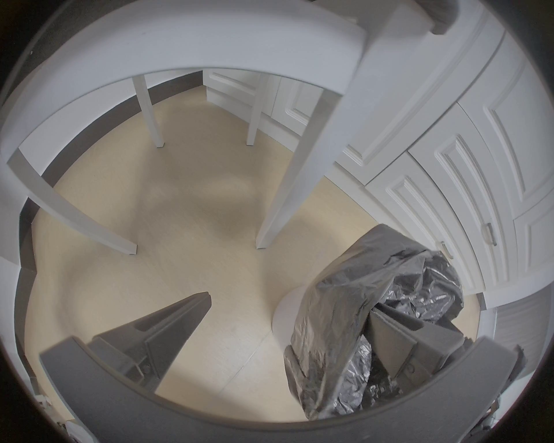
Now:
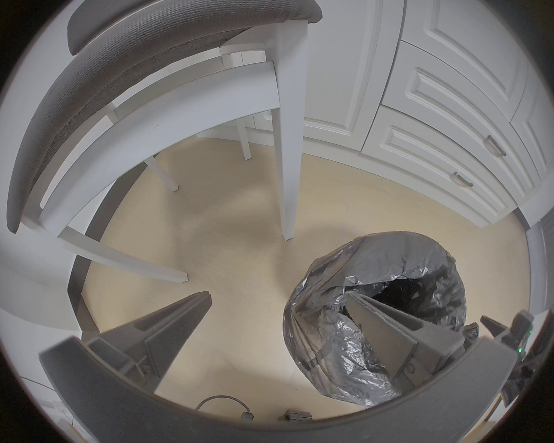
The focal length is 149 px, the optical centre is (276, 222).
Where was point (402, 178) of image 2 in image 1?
[391, 226]
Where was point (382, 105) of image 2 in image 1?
[407, 152]
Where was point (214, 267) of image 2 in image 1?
[169, 250]
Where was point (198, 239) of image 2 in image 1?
[162, 211]
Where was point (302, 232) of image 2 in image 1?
[277, 245]
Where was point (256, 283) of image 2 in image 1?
[210, 284]
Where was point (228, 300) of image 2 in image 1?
[173, 293]
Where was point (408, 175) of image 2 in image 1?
[398, 226]
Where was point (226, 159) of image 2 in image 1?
[226, 137]
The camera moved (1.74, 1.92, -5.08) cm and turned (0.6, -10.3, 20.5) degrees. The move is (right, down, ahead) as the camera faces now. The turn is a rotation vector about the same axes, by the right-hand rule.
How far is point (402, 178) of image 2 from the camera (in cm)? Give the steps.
Match in image 1: (391, 226)
Lens distortion: too large to triangulate
Estimated depth ≈ 44.9 cm
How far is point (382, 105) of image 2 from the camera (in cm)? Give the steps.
Match in image 1: (407, 152)
Lens distortion: too large to triangulate
Estimated depth ≈ 28.2 cm
